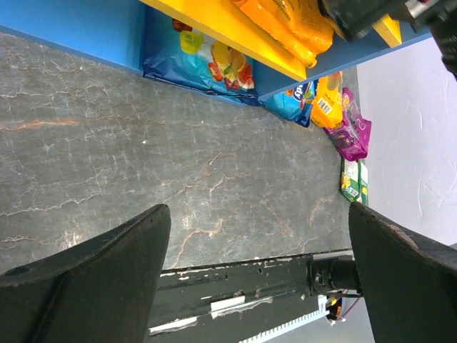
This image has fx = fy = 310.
the orange bag at column 290, row 24 vs the blue bag at column 193, row 58 nearest fingers = the orange bag
